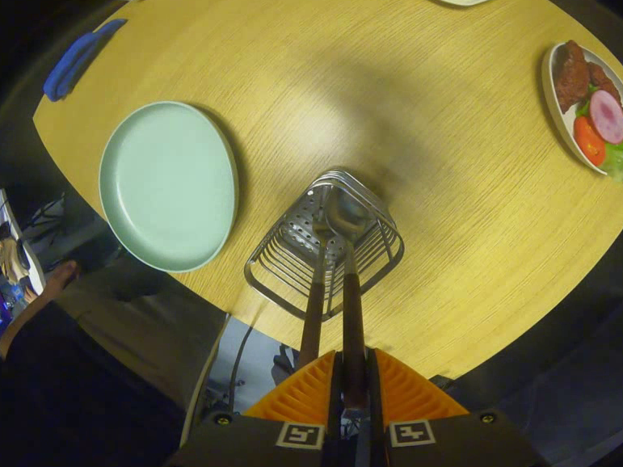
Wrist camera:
Operator: Estimate depth: the pale green plate at [169, 183].
Robot: About 27.8 cm.
Operator: Quick one: depth of the round wooden table at [464, 191]?
Robot: About 22.8 cm.
Operator: Could you estimate how far pixel [435, 65] is from the camera?
Robot: About 18.3 cm.
Operator: Tell me how far into the scene pixel [179, 98] sits, measured from the camera.
Robot: About 24.4 cm.
Operator: Which of the two, pixel [460, 64] or pixel [187, 111], is further from the camera?
Robot: Pixel [187, 111].
